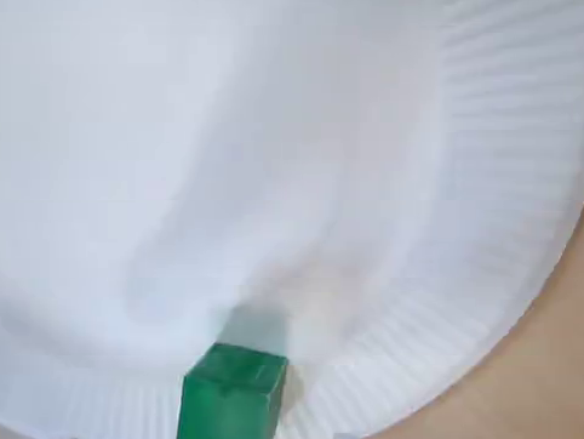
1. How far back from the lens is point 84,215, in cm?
about 10.7 centimetres
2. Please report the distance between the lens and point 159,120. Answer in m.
about 0.100 metres
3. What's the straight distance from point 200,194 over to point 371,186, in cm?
about 4.2 centimetres
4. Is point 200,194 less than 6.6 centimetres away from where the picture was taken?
no
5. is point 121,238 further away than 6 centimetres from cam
yes
